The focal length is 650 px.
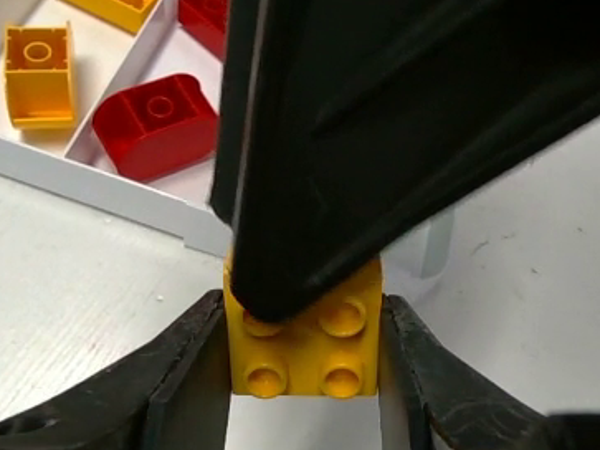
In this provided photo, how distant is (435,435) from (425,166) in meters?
0.050

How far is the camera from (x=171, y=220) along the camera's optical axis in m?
0.339

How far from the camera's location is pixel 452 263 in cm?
38.0

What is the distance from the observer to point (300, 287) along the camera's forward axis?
0.365 ft

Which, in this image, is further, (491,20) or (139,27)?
(139,27)

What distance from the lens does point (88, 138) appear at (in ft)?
1.148

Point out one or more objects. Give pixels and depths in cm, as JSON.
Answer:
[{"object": "yellow brick", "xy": [304, 331], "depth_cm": 13.0}]

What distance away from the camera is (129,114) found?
33.3 centimetres

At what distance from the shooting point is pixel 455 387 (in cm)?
8.9

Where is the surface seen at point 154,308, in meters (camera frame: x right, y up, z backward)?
(-0.074, -0.043, -0.333)

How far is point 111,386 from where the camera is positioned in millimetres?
92

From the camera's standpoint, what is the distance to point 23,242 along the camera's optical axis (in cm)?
33.7

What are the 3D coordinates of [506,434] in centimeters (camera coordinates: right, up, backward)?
(2.3, -2.3, -7.1)

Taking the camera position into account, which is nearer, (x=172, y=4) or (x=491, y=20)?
(x=491, y=20)

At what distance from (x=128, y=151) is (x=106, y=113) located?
27mm

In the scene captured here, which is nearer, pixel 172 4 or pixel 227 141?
pixel 227 141

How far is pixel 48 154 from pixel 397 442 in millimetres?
268

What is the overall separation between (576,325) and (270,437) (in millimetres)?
194
